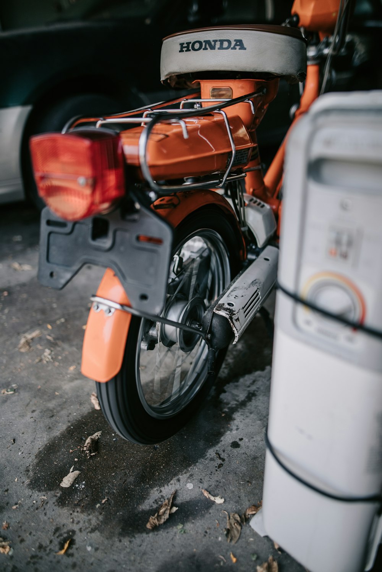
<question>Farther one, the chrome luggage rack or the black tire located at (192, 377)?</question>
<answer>The black tire</answer>
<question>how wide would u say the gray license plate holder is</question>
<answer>21.7 cm</answer>
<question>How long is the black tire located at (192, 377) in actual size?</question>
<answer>55.6 cm</answer>
